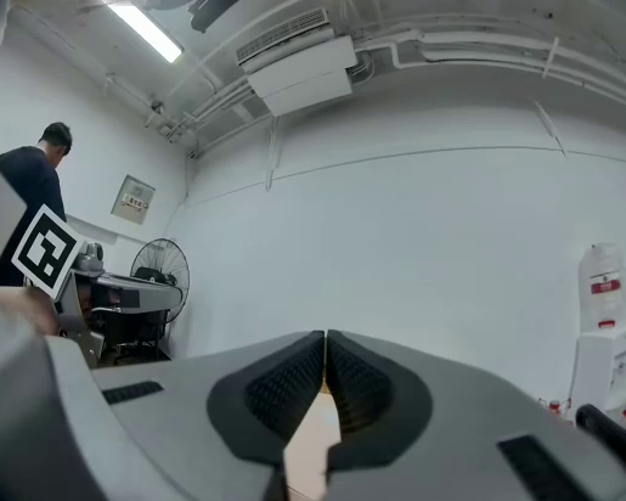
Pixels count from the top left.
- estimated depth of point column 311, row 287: 1.234m
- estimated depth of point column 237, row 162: 2.110m
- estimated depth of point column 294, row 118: 1.887m
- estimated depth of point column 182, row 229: 2.309m
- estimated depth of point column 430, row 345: 0.832m
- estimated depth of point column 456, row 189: 0.952m
